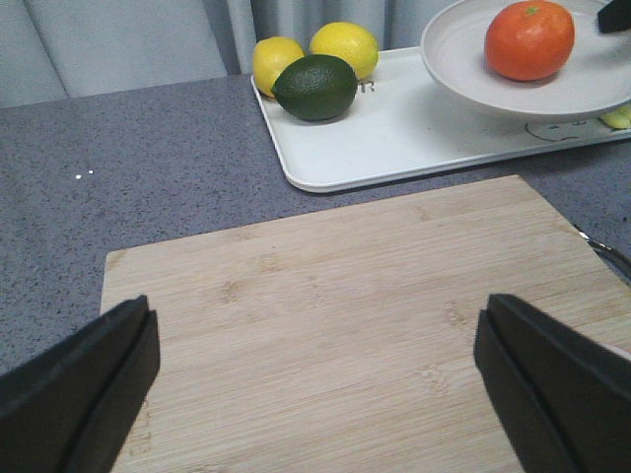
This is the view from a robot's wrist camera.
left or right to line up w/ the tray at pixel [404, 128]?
Confirmed: right.
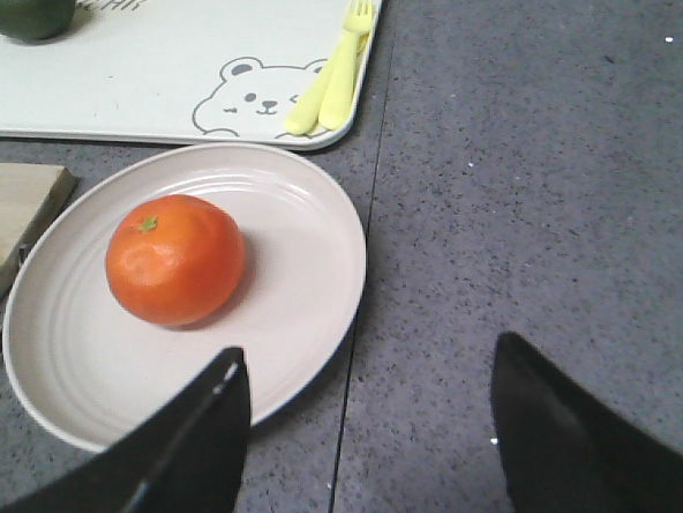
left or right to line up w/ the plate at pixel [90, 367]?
Confirmed: left.
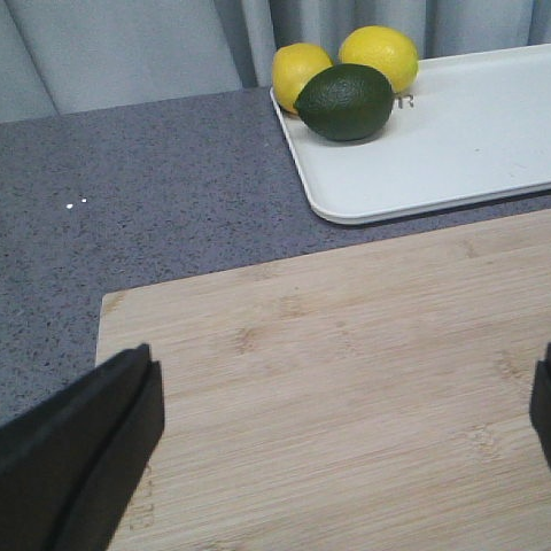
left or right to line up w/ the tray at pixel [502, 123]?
Confirmed: right.
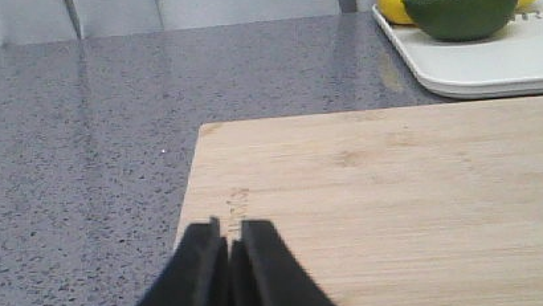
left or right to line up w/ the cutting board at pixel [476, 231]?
Confirmed: right.
